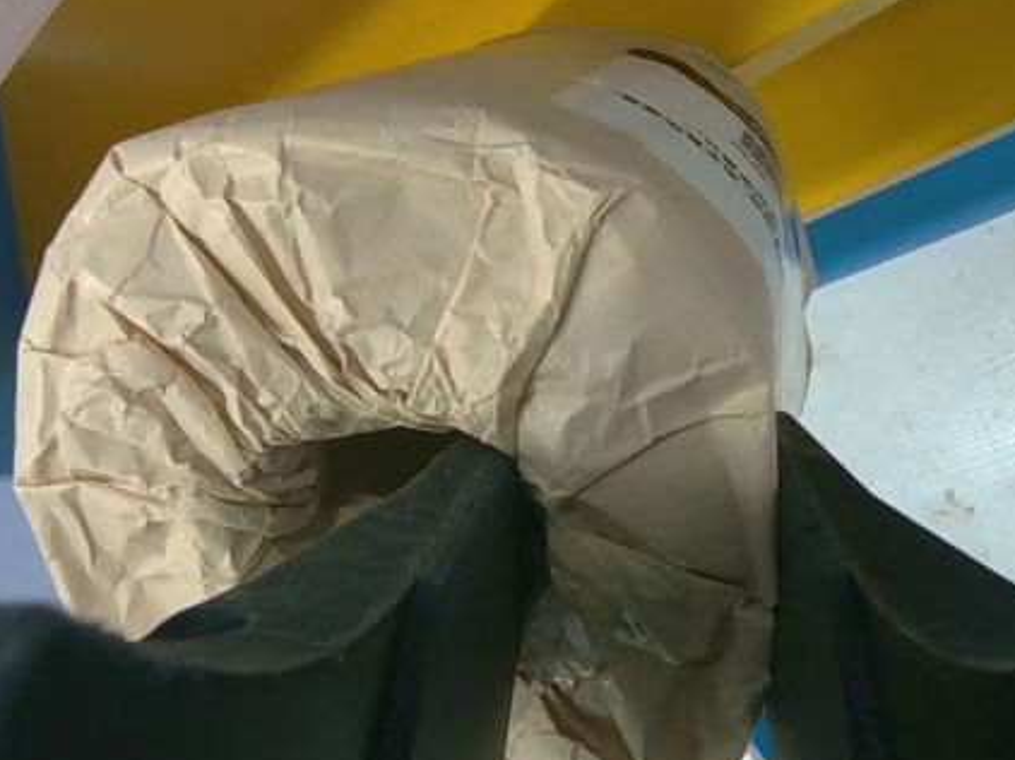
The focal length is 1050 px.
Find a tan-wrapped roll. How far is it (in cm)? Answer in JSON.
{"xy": [472, 241], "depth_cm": 11.2}
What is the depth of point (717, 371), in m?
0.11
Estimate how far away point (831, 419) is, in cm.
51.5
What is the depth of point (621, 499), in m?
0.12
